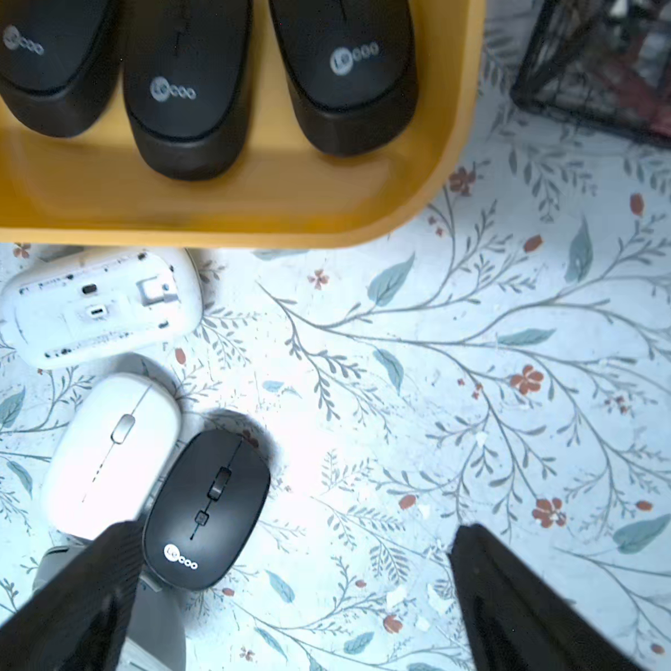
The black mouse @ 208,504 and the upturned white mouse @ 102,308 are 12 cm apart.
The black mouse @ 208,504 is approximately 6 cm in width.
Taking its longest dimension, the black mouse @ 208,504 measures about 9 cm.
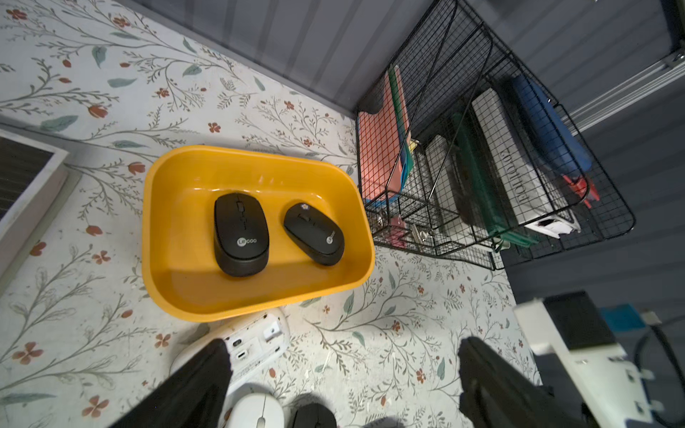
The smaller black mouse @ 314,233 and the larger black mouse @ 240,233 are 9 cm apart.
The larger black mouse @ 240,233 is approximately 6 cm in width.
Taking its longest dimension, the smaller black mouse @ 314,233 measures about 10 cm.
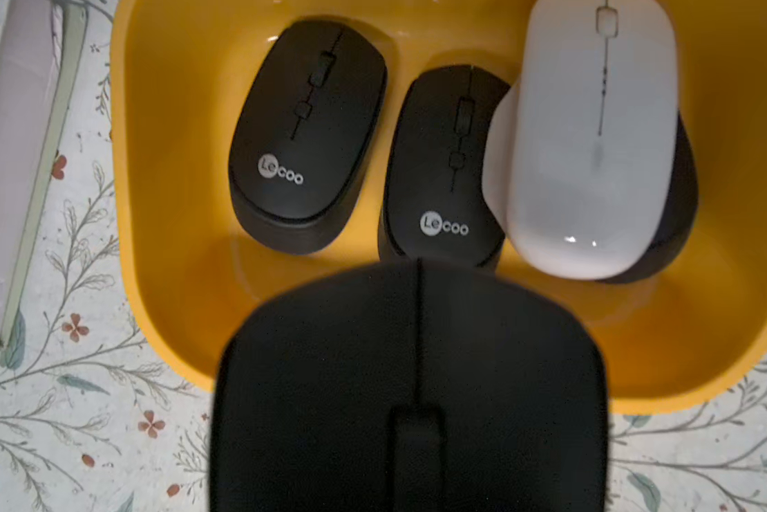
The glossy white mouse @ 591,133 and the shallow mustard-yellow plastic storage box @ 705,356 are 10 cm apart.
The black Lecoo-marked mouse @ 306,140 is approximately 6 cm in width.
